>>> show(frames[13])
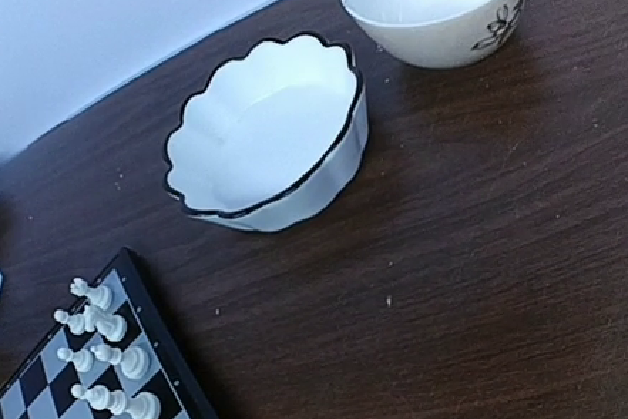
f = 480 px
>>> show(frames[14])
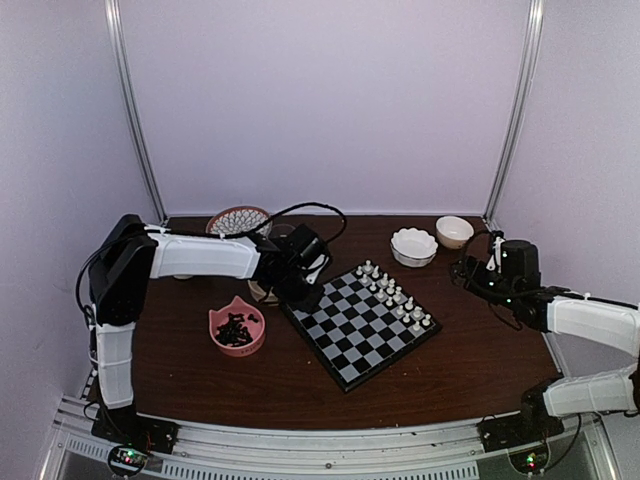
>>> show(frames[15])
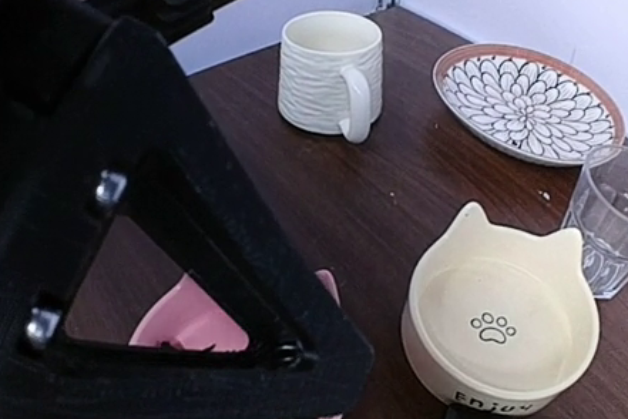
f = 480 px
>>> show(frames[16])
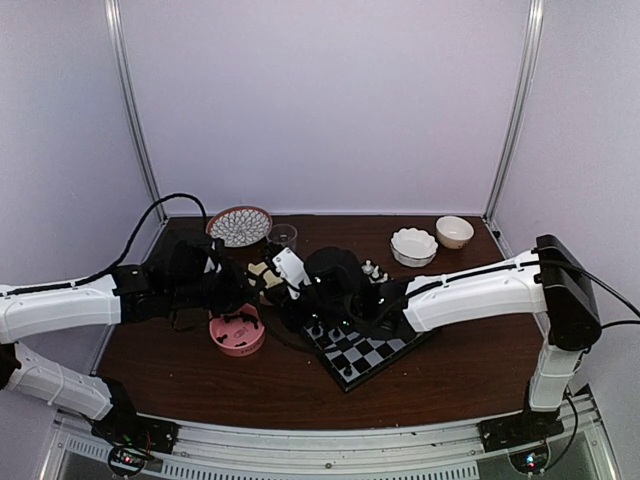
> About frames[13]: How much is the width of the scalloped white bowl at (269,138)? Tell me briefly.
The width across the scalloped white bowl at (269,138) works out to 13.2 centimetres.
